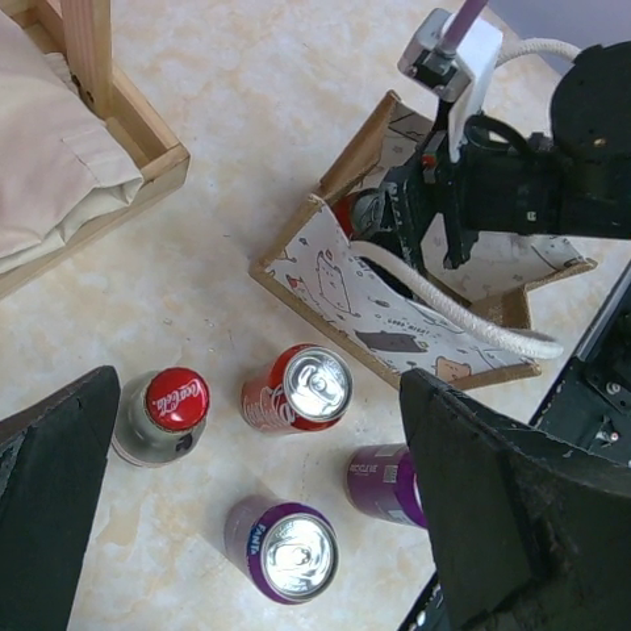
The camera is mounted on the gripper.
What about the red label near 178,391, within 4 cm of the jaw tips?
no
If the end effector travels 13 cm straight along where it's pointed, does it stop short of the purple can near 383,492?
no
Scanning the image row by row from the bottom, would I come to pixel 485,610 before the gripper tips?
yes
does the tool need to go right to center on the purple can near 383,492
yes
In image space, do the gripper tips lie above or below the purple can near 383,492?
above
